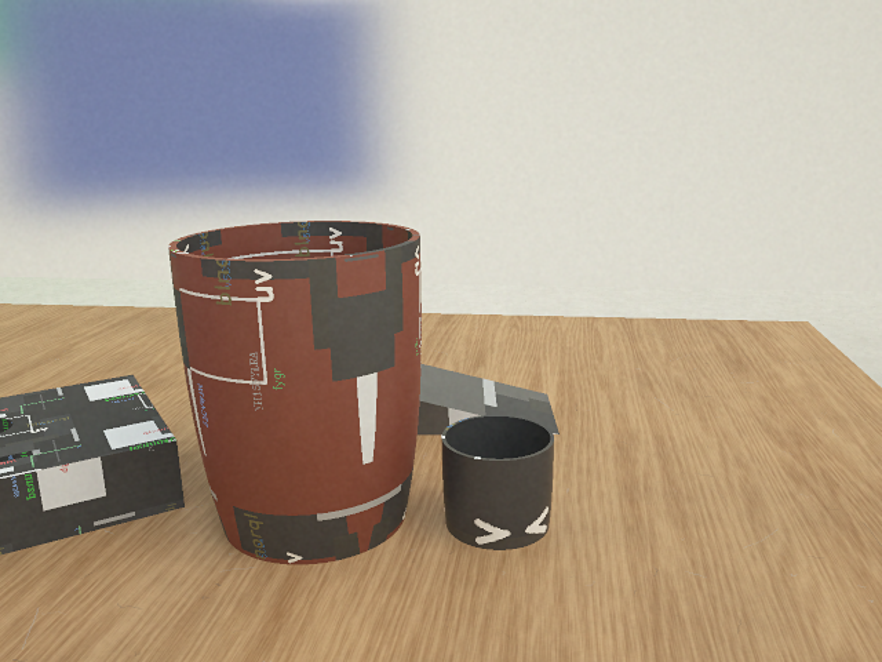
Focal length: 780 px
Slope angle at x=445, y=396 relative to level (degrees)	15°
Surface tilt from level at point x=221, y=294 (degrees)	90°
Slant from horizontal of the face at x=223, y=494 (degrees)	81°
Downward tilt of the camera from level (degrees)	16°
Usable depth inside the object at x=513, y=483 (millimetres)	23 millimetres
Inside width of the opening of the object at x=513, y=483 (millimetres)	34 millimetres
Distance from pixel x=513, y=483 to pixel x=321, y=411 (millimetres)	63 millimetres
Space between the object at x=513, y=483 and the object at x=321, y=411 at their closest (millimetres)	8 millimetres
